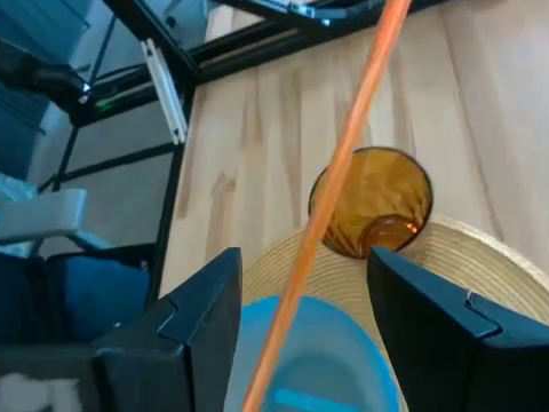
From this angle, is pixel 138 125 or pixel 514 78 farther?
pixel 138 125

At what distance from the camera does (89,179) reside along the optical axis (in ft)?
6.836

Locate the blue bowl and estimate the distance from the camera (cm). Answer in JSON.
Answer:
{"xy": [309, 361], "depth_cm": 34.4}

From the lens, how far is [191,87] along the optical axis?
1.972 ft

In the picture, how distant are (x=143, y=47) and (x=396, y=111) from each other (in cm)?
36.4

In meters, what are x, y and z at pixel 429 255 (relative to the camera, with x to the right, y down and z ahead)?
(0.141, 0.045, 0.338)

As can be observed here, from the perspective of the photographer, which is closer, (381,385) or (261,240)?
(381,385)

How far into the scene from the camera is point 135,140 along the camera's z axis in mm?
2054

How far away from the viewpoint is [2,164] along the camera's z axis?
2308mm

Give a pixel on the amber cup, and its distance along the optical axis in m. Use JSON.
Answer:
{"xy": [371, 215], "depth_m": 0.344}

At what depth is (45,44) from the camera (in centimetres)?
266.6

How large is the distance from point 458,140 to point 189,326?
382 mm

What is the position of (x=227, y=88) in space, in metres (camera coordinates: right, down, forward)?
(-0.073, -0.180, 0.571)

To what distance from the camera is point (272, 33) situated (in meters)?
0.555

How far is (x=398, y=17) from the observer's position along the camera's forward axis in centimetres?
10.3

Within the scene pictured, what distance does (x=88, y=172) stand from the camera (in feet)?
6.950

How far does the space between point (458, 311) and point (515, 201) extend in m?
0.317

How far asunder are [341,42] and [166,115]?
0.274 metres

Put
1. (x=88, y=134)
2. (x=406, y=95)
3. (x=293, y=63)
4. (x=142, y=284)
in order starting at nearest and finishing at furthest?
(x=406, y=95) < (x=293, y=63) < (x=142, y=284) < (x=88, y=134)
